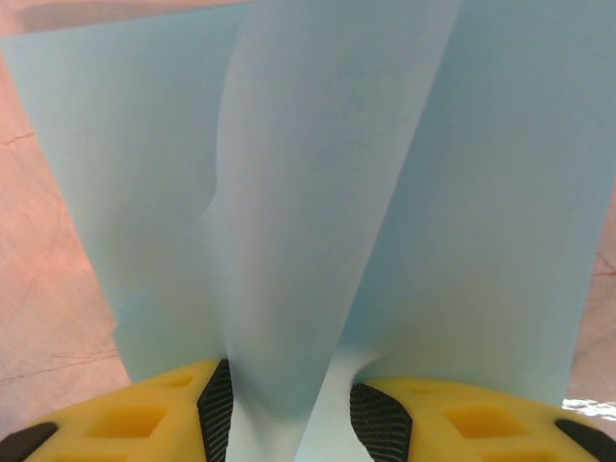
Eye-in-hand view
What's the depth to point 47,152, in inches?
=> ~2.3 inches
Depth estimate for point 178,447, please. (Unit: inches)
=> ~2.3 inches
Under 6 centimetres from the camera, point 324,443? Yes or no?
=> no
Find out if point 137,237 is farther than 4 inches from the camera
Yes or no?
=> no
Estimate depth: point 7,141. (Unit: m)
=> ~0.061 metres
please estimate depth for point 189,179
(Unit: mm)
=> ~68 millimetres
